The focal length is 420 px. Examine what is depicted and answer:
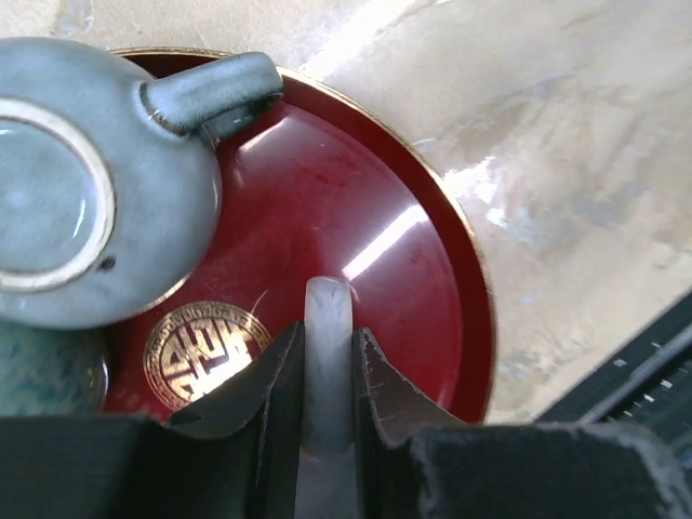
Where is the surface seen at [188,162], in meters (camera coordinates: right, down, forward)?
(-0.053, -0.032, 0.135)

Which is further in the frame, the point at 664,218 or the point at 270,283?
the point at 664,218

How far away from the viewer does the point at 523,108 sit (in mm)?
221

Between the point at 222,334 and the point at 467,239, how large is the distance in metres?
0.136

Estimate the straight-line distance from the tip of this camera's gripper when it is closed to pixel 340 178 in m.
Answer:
0.093

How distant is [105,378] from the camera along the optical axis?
7.67 inches

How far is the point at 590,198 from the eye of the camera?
23.8cm

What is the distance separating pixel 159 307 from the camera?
0.216 meters

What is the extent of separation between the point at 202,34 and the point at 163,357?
0.161m

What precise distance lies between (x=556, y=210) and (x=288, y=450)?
0.201 m

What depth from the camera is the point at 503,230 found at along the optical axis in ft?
0.773

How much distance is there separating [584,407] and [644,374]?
0.045 metres

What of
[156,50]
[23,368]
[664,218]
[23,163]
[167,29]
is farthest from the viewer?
[664,218]

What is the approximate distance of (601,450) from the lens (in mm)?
32

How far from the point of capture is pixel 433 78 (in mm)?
211

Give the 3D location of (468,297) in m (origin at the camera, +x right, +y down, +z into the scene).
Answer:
(0.062, 0.019, 0.226)

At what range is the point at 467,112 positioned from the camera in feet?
0.713

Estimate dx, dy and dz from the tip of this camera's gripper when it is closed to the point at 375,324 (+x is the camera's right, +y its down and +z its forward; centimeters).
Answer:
(2.1, 1.0, 8.6)

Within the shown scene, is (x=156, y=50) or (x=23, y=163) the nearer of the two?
(x=23, y=163)

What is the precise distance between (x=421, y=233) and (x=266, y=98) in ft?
0.345

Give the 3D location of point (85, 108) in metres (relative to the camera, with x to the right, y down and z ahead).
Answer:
(-0.074, -0.043, 0.116)

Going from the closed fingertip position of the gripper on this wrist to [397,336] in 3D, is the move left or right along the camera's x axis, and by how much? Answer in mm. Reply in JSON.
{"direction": "right", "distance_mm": 33}

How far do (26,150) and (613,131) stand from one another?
0.866 feet

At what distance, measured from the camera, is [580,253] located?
0.805 feet

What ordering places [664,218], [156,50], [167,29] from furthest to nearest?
[664,218] → [167,29] → [156,50]

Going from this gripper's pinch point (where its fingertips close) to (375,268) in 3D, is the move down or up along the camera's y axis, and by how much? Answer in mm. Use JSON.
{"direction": "up", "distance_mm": 21}
